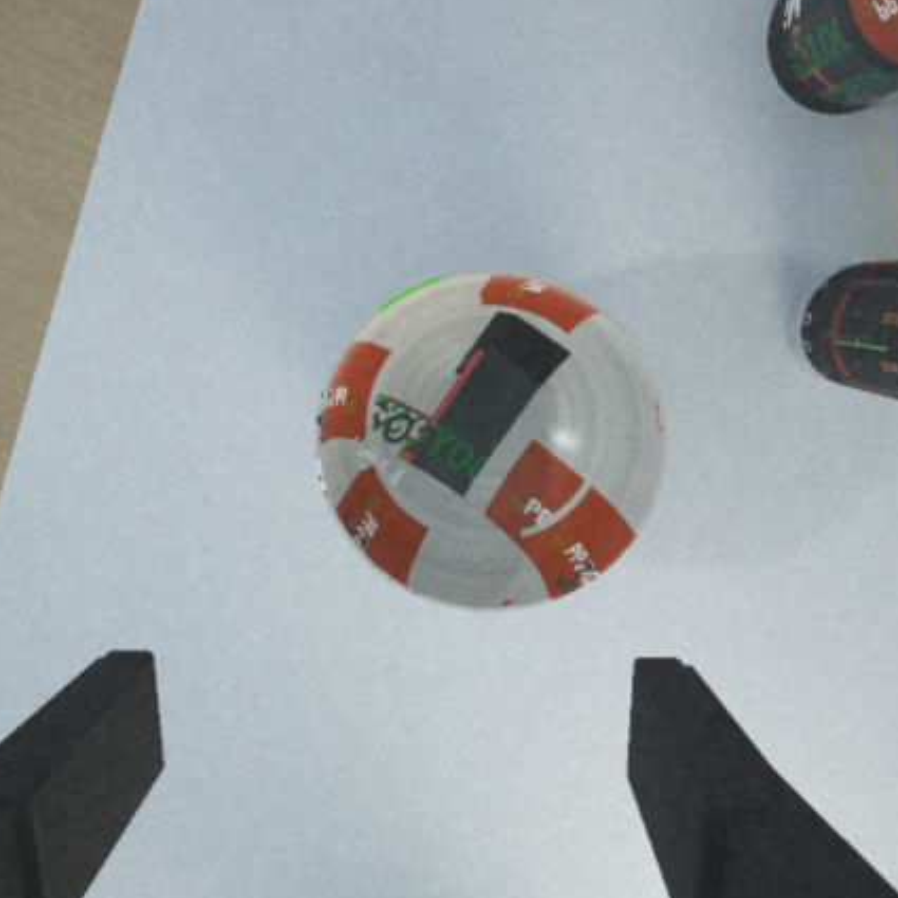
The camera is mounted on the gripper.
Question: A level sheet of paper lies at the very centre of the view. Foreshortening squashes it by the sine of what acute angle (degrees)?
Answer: ~77°.

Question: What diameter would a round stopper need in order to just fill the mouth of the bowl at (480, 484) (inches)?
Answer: ~4.9 inches.

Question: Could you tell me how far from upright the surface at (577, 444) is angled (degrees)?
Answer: ~50°.

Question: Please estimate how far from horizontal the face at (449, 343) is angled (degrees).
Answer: ~37°.

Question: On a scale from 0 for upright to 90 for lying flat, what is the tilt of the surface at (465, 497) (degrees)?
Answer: ~56°.

